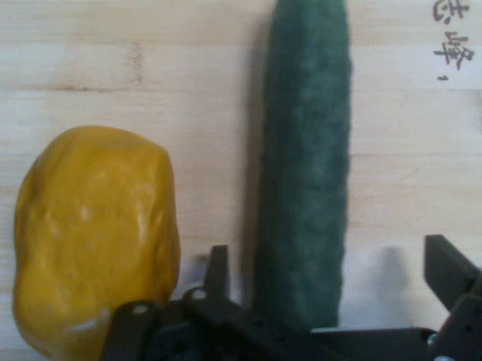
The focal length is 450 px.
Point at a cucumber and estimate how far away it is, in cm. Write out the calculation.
Position in the image: (305, 162)
Edges: (261, 162), (348, 167)
Size in the image = √((348 - 261)² + (167 - 162)²) = 87 px
Real size ≈ 3.7 cm
Distance from the camera = focal length · real size / size in the image = 450 · 3.7 / 87 = 19.1 cm
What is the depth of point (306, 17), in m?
0.19
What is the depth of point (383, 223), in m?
0.21
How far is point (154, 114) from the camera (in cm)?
21.6
